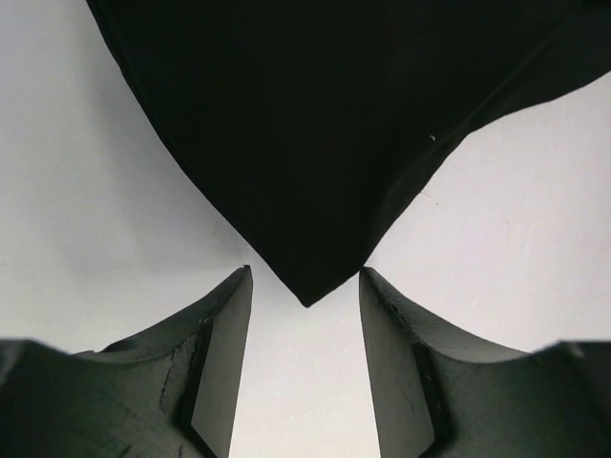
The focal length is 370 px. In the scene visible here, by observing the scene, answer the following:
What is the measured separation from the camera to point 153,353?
0.069 metres

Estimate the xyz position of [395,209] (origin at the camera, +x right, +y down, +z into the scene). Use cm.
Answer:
(3.6, -0.9, 15.6)

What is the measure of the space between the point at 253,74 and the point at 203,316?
81mm

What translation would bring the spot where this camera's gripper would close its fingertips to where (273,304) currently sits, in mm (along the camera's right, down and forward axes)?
(-14, 15, 20)

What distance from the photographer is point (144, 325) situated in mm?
163

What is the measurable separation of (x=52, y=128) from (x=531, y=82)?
0.171 metres

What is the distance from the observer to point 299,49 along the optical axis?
12.3 centimetres

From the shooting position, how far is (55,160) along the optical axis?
0.425 ft

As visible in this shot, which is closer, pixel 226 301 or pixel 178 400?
pixel 178 400

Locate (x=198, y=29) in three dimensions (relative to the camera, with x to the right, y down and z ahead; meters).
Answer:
(-0.035, -0.064, 0.116)

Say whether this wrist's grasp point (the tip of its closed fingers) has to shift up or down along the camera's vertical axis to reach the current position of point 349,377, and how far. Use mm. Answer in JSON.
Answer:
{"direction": "down", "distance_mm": 60}

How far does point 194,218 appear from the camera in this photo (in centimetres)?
14.7

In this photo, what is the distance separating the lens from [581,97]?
15.4 cm

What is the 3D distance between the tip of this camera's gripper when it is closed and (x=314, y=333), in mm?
45

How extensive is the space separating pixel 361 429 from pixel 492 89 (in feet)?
0.627

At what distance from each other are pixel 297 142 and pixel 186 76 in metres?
0.044

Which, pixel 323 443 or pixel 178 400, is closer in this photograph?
pixel 178 400

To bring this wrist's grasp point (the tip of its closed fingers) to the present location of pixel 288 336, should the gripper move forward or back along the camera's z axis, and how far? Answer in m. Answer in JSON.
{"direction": "forward", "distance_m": 0.029}

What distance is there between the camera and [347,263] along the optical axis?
16.2cm

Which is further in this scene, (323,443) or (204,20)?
(323,443)

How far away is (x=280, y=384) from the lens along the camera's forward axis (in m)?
0.191

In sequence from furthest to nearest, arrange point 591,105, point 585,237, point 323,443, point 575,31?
point 323,443 > point 585,237 > point 591,105 > point 575,31

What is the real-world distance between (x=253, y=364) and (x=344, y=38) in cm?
14.7

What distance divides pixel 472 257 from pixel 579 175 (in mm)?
60

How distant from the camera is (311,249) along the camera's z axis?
157 millimetres

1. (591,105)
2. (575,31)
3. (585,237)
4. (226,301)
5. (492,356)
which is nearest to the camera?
(492,356)

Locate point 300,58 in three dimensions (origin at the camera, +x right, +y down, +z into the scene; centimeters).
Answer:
(-0.3, -5.8, 12.5)
